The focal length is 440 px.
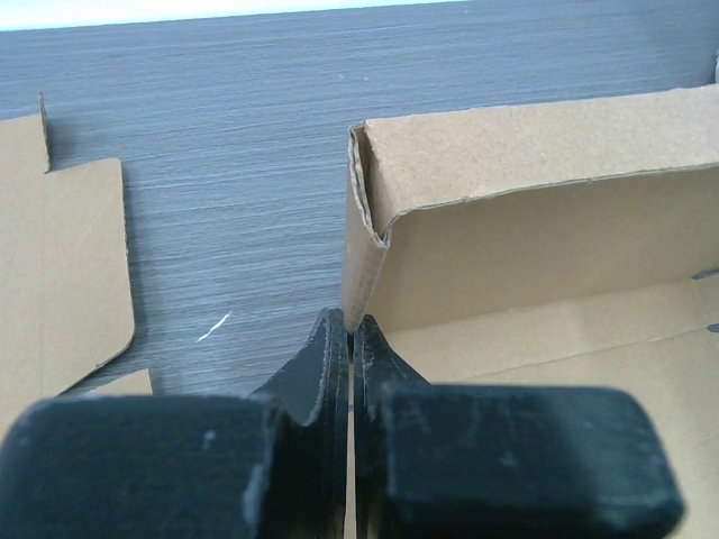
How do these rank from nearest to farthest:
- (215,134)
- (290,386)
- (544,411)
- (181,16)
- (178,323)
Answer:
(544,411) → (290,386) → (178,323) → (215,134) → (181,16)

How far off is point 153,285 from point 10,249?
10.0 centimetres

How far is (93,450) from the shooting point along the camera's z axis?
3.1cm

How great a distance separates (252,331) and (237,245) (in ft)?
0.206

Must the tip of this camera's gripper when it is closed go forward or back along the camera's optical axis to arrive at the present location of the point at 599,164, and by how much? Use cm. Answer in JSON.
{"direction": "back", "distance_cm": 4.0}

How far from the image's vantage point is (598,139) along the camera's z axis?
10.9cm

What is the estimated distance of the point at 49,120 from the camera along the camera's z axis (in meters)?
0.346

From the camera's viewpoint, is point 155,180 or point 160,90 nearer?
point 155,180

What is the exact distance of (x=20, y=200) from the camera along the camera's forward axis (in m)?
0.301

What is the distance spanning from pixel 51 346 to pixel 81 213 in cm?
9.2

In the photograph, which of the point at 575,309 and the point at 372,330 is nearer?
the point at 372,330

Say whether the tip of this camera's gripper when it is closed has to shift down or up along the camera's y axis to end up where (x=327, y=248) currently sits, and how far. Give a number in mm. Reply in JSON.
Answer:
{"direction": "up", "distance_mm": 33}

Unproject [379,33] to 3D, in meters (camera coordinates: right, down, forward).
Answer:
(0.017, -0.223, 0.410)

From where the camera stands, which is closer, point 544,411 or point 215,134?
point 544,411

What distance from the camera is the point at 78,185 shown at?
0.303m

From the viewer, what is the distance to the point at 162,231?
291 mm

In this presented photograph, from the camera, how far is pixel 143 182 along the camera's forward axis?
31.3 centimetres

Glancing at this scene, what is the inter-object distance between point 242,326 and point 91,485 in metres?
0.234

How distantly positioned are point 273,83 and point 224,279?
0.625ft

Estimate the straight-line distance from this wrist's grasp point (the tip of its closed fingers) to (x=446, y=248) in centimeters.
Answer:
4.3

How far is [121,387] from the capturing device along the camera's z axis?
0.741ft

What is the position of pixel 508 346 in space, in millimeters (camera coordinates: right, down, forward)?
(74, 37, 220)

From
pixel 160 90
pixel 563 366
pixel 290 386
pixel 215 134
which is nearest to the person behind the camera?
pixel 290 386

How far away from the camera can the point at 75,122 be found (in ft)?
1.129

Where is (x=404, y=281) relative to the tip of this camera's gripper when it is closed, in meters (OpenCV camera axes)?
(0.020, -0.015, 0.021)

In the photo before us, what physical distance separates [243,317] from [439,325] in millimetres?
116

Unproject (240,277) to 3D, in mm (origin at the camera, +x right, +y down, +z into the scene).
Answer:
(-74, 4, 274)
